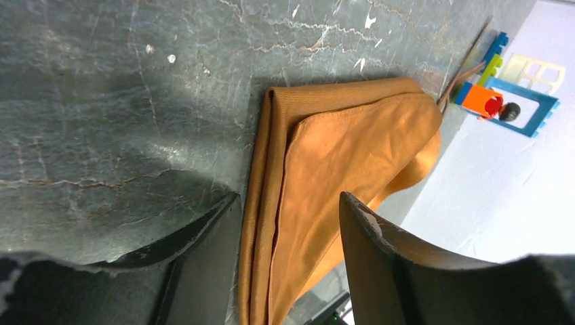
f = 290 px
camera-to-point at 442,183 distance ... 71.1 cm.
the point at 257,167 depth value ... 14.4 cm.
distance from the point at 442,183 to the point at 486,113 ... 35.9 cm.
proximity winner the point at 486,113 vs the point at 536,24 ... The point at 486,113.
